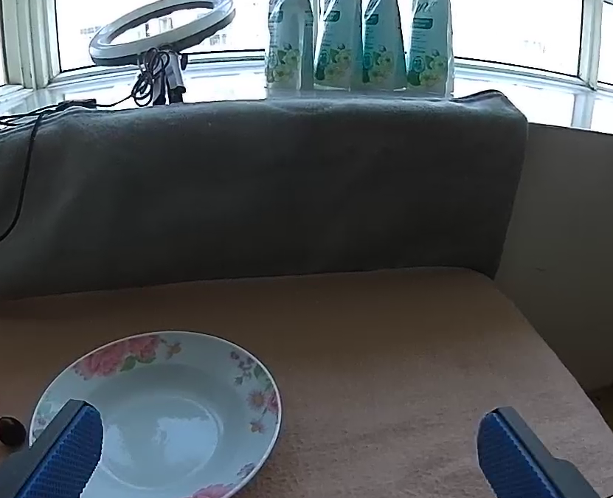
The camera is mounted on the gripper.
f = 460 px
Between the surface at x=485, y=74 and the surface at x=145, y=266, how far is it? Give it in inches. Reply in plain English.
Around 42.1 in.
Who's closer to the camera, the surface at x=151, y=215 or the surface at x=544, y=69? Reply in plain English.
That's the surface at x=151, y=215.
Please report the distance between the lens and the surface at x=111, y=49. Give it in inches. Reply in plain English.
Approximately 23.2 in.
Say how far the surface at x=544, y=69 is from the surface at x=4, y=296. Give it in inches. Reply in plain English.
It's about 55.9 in.
